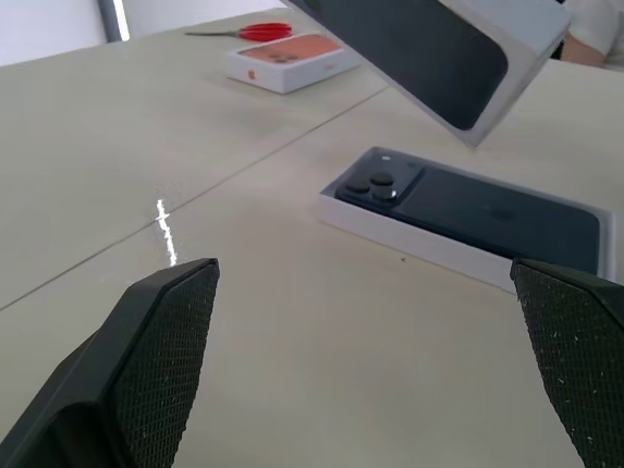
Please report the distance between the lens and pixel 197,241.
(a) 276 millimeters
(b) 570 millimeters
(a) 276 millimeters

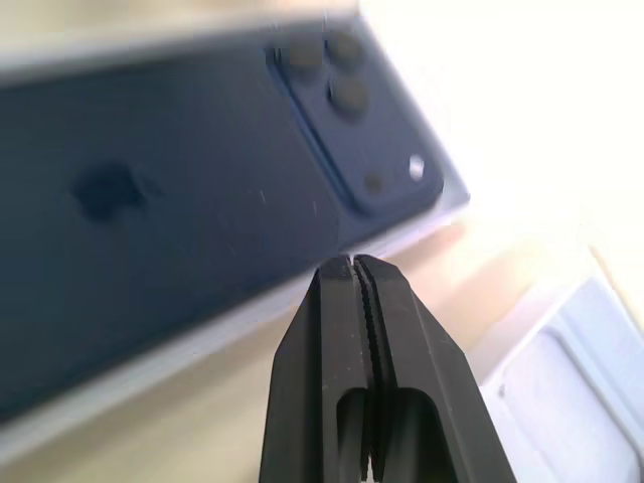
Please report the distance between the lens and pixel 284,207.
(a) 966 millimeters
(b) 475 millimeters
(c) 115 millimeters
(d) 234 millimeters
(c) 115 millimeters

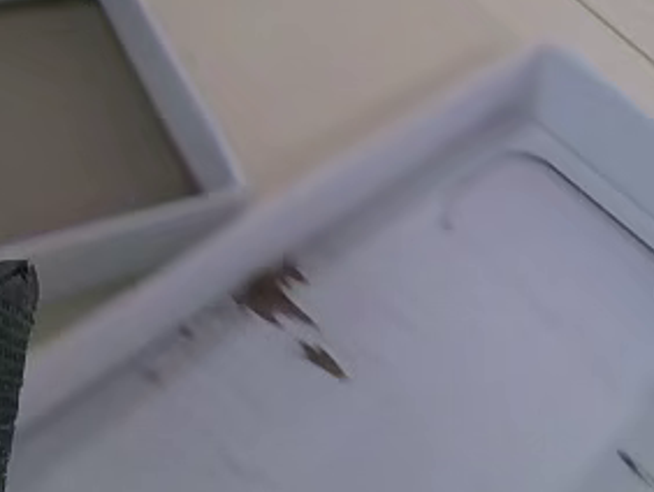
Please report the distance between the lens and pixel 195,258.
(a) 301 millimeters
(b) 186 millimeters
(b) 186 millimeters

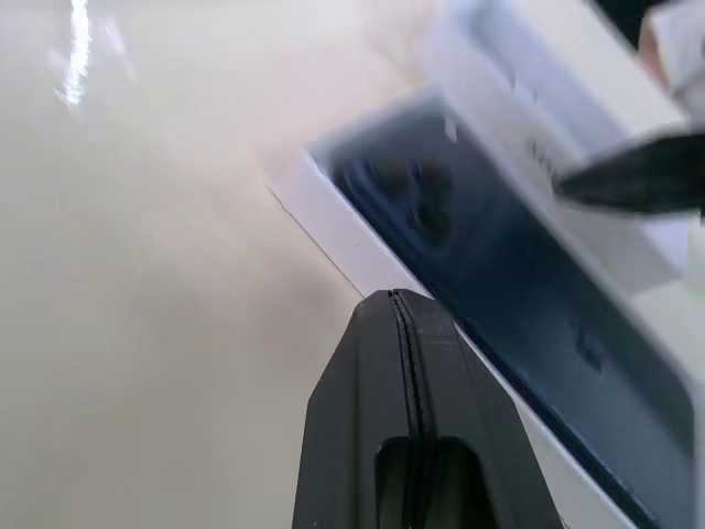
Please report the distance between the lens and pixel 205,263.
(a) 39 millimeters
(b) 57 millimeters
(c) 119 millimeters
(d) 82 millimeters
(c) 119 millimeters

